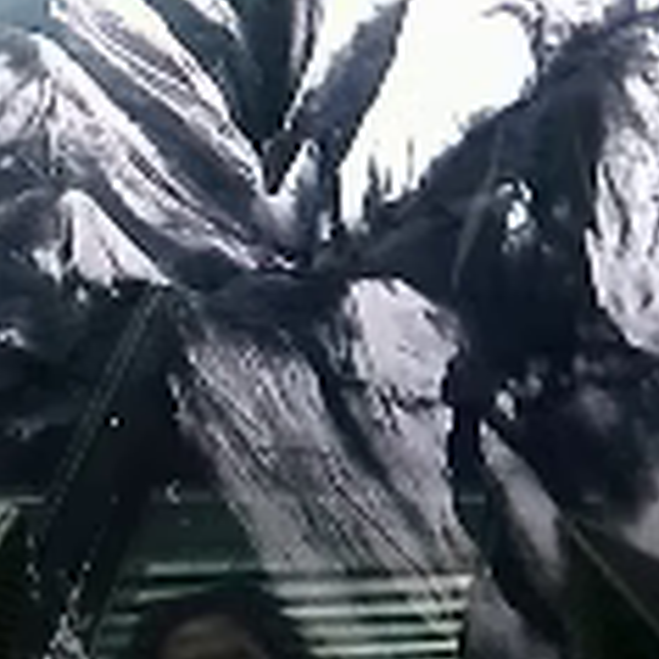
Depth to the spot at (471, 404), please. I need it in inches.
12.0

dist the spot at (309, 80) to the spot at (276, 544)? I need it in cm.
12.7

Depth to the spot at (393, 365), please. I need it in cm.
30.2

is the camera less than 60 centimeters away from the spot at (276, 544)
yes

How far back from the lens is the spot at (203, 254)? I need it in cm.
29.2

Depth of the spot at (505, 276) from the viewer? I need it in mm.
287

